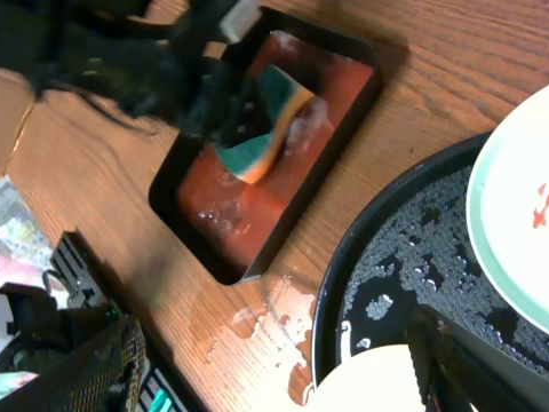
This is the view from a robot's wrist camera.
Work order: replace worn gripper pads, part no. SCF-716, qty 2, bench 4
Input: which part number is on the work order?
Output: SCF-716
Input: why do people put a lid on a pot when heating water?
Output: The lid keeps heat and steam in, so the water boils sooner.
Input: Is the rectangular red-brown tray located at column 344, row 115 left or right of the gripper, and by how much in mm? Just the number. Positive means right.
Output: 76
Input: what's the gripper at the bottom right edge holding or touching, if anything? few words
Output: a white plate, it seems
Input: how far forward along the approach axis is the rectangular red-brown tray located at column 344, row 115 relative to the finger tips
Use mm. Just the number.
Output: 305
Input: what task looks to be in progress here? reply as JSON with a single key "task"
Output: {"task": "cleaning dishes with a sponge"}
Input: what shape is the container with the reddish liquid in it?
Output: rectangular, with rounded corners
